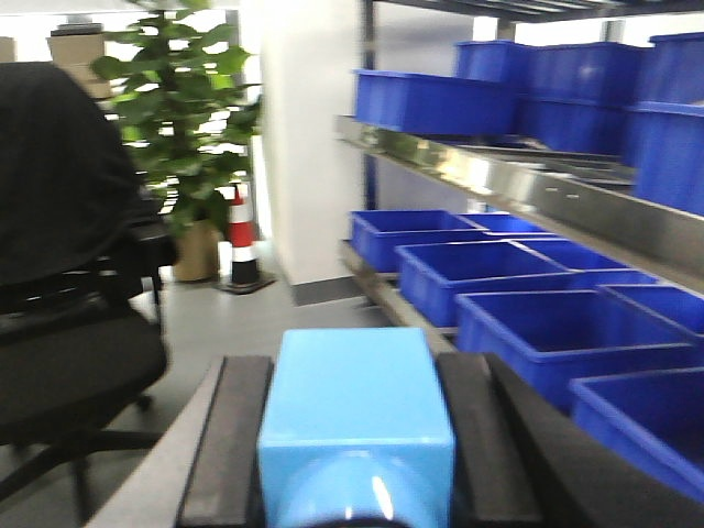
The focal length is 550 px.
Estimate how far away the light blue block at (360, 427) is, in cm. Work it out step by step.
Physical size: about 2.9 cm
Edges: (262, 427), (450, 427)
Apparent size = 450 - 262 = 188 px
Depth = focal length * physical size / apparent size = 550 * 2.9 / 188 = 8.5 cm
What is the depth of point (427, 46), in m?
2.243
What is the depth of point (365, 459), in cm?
8.0
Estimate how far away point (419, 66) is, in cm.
225.4
